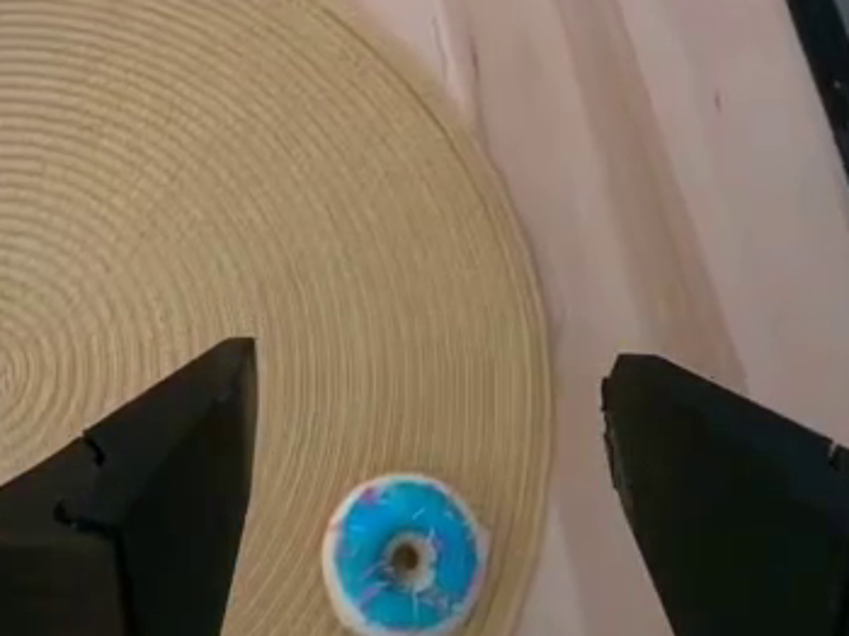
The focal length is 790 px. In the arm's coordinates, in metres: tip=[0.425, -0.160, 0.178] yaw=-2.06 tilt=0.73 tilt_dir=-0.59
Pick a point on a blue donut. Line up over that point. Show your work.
Blue donut: pixel (401, 554)
Where the gripper would land: (358, 474)
Offset right in the picture ≈ 0.013 m
Offset up in the picture ≈ -0.024 m
Picture right, in the arm's axes = (cos(yaw), sin(yaw)) = (cos(-2.06), sin(-2.06)) = (-0.470, -0.883)
Picture up, in the arm's axes = (-sin(yaw), cos(yaw)) = (0.883, -0.470)
Move = offset right × picture right + offset up × picture up = 0.013 × (-0.470, -0.883) + (-0.024) × (0.883, -0.470) = (-0.027, 0.000) m
Goal = tip + move = (0.425, -0.160) + (-0.027, 0.000) = (0.398, -0.160) m
Distance to move = √((-0.027)² + 0.000²) = 0.027 m
Lined up to begin with (within 0.02 m)? 0.027 ≥ 0.02, so no
